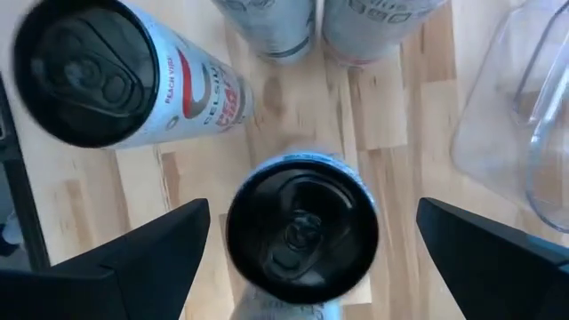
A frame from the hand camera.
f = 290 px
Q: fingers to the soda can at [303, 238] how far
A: 13 millimetres from the fingertips.
